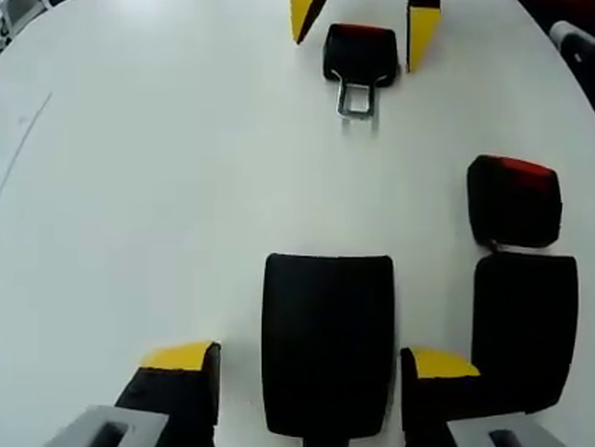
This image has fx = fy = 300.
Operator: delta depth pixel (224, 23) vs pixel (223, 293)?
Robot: Depth difference is 9.2 cm.
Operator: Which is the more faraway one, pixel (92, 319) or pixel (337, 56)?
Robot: Pixel (337, 56) sits farther back.
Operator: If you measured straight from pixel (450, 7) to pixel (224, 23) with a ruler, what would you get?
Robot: Approximately 23.0 cm.
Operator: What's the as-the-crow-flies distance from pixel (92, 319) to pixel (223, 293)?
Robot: 8.1 cm
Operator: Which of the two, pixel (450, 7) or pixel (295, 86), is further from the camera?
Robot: The more distant is pixel (450, 7).
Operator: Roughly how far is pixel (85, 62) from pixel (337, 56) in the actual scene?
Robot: Around 27.6 cm.
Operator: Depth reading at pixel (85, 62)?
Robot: Around 24.0 cm.
